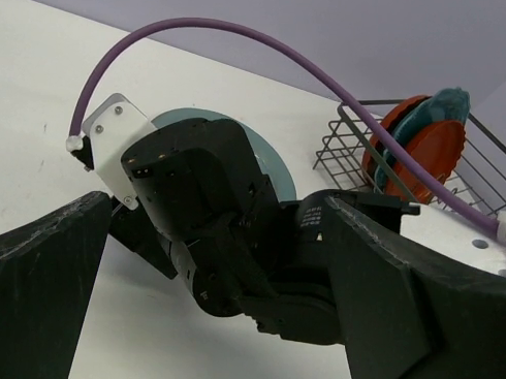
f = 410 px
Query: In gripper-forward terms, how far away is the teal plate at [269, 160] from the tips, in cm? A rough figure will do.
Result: About 29 cm.
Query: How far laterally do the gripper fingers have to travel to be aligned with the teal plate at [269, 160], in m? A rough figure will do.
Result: Should be 0.06 m right.
